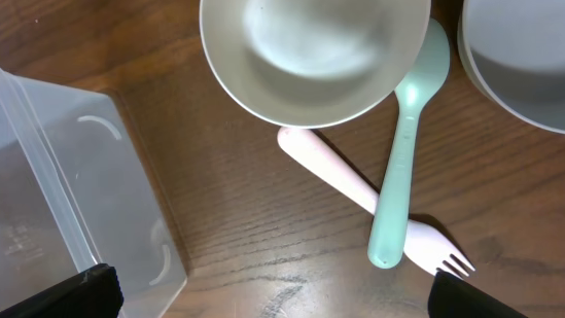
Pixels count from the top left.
1. Determine whether the fork at pixel (431, 251) is down or up from the spoon at pixel (420, 85) in the image.
down
2. Which way does the container at pixel (10, 189) have to go in the picture to reach the spoon at pixel (420, 85)? Up or down?
up
3. Moving the spoon at pixel (420, 85) horizontally to reach the container at pixel (10, 189): right or left?
left
4. in the frame, does the container at pixel (10, 189) sit left or right of the fork at pixel (431, 251)?
left
